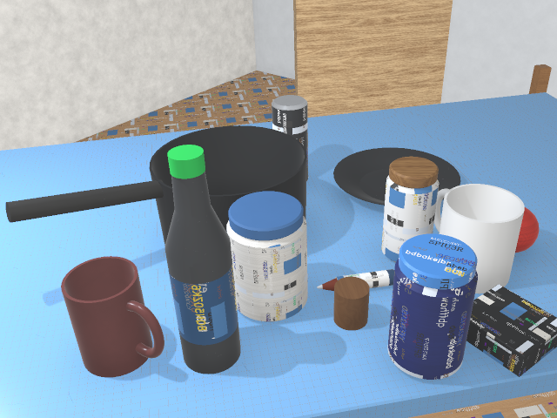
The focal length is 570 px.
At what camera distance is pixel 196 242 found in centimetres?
49.7

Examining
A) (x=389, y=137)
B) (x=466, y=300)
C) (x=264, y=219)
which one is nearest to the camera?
(x=466, y=300)

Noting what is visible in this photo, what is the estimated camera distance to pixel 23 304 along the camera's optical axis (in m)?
0.675

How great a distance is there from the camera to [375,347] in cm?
59.5

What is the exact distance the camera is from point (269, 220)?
0.581 metres

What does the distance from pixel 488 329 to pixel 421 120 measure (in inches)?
23.67

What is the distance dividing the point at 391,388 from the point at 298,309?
5.36 inches

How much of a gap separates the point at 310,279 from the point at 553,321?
26.8cm

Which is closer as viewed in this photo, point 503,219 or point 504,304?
point 504,304

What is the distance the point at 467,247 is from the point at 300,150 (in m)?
0.296

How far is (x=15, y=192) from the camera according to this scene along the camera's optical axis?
2.982 ft

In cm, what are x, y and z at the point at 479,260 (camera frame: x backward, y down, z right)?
(-63.9, 5.8, 22.4)

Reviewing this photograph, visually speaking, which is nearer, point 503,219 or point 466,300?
point 466,300

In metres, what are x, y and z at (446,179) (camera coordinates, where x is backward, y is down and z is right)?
(-0.865, -0.044, 0.255)

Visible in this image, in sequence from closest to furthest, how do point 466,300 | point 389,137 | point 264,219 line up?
1. point 466,300
2. point 264,219
3. point 389,137

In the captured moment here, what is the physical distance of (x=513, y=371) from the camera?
0.559 metres

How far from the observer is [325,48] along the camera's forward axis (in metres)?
2.860

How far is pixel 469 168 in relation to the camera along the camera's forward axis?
923mm

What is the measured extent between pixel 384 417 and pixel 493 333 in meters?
0.137

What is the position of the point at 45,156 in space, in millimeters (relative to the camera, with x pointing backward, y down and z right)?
(-1020, -94, -415)

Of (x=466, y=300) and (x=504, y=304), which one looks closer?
(x=466, y=300)

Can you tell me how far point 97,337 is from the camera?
1.789 ft

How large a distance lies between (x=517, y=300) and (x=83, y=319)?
0.443 meters
